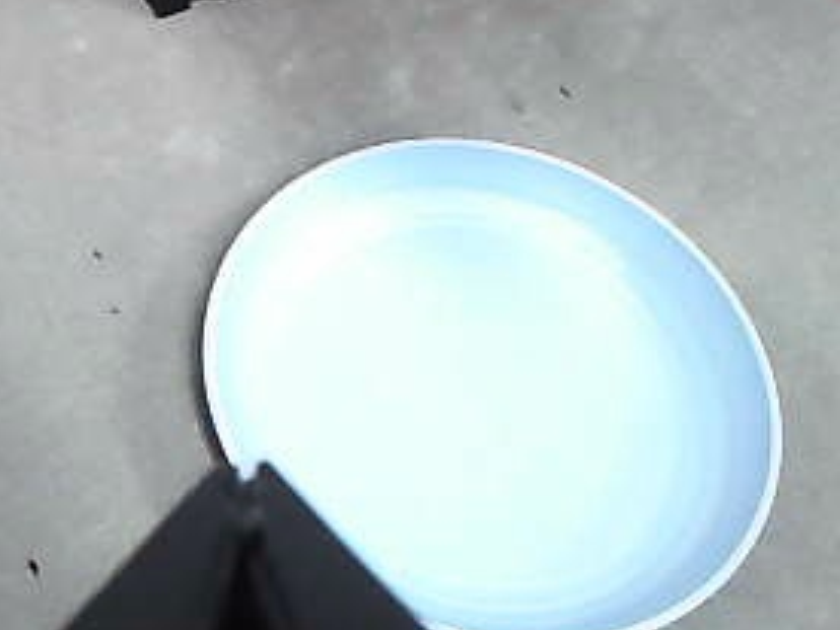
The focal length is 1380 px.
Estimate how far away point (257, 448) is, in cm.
46.2
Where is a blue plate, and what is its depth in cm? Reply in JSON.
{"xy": [506, 378], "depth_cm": 48.8}
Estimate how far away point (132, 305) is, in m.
0.497
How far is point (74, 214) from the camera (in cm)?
51.8
